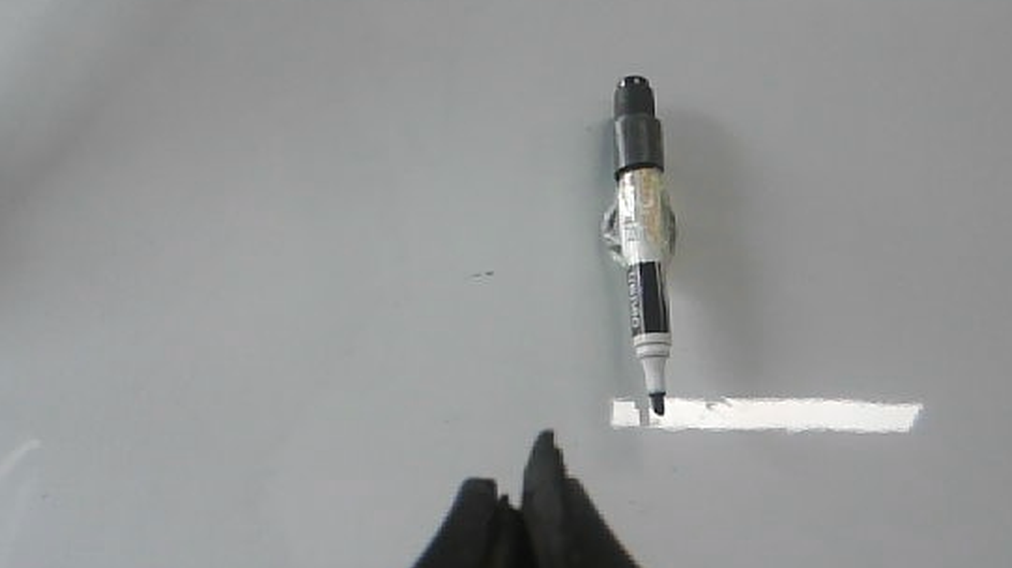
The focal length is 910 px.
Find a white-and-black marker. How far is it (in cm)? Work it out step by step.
Location: (638, 225)
Opposite edges: (639, 77), (639, 361)
Size in pixels = 361 - 77 = 284 px
True size ~ 11.3 cm
Depth = focal length * true size / size in pixels = 910 * 11.3 / 284 = 36.2 cm
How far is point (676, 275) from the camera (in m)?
0.376
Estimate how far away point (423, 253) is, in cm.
37.8
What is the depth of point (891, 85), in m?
0.386
